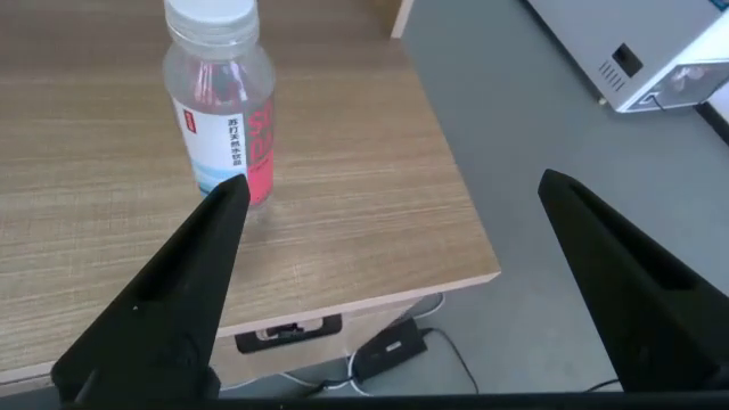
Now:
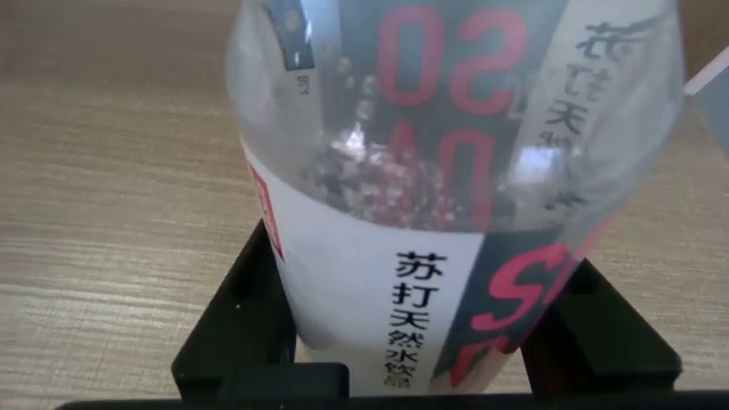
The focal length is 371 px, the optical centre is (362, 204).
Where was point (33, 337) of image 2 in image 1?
out of view
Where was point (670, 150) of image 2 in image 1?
[383, 71]
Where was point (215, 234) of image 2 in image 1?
[90, 150]
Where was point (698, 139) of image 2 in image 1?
[401, 62]
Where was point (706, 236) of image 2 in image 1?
[397, 114]
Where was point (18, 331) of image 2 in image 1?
out of view
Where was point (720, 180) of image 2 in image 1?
[410, 84]
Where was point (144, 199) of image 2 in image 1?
[32, 138]
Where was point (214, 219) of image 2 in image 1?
[87, 142]
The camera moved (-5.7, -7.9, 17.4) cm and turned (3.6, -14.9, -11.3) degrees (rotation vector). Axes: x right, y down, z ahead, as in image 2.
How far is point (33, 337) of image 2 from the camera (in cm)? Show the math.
Match in image 1: out of view, so can't triangulate
Depth ≈ 16.7 cm
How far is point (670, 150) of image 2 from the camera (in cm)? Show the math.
Match in image 1: (383, 71)
Lens distortion: small
Corrected for the turn = (383, 71) rotated by (-3.6, 14.9, 11.3) degrees = (507, 106)
Parallax in x = 507 - 670 = -163 px
Pixels from centre = 507 - 362 = 145 px
Depth = (focal length × move right - pixels from centre × move ahead) / parallax = (371 × (-5.7) - 145 × 17.4) / (-163) = (-2114.7 - 2523) / (-163) = -4637.7 / (-163) = 28.5 cm
